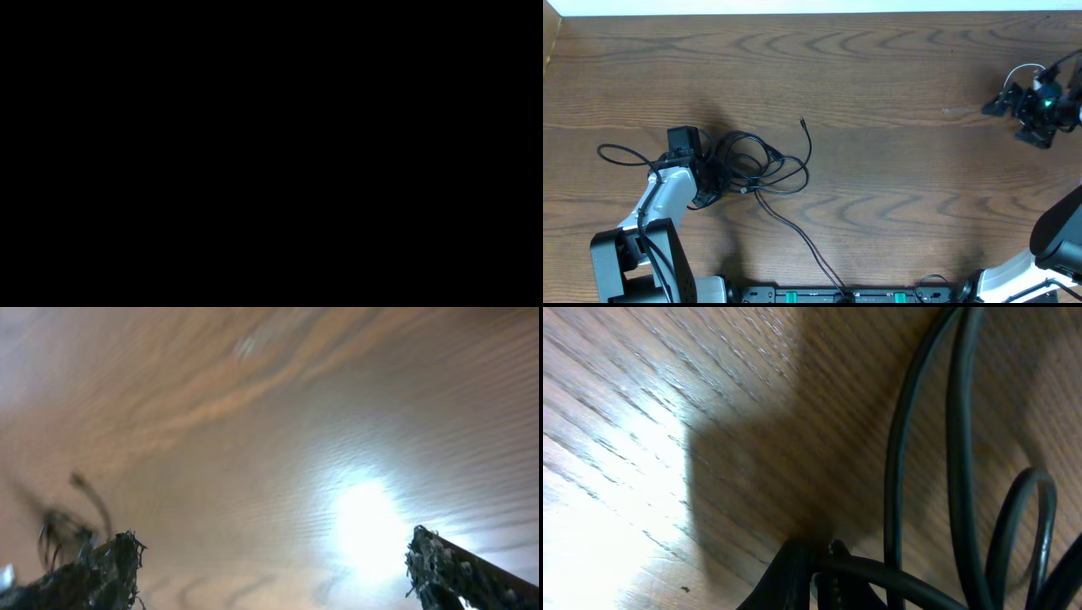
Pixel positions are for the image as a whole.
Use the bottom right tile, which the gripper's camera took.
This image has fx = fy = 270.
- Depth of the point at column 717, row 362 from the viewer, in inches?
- Roughly 2.9 inches.
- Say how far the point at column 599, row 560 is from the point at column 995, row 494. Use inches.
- Roughly 5.5 inches.
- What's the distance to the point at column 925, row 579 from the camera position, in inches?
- Roughly 4.5 inches.
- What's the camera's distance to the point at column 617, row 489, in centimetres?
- Roughly 7.9 centimetres.
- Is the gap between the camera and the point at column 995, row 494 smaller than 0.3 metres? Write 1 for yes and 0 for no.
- 1
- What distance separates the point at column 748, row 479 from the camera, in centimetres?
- Roughly 8.5 centimetres.
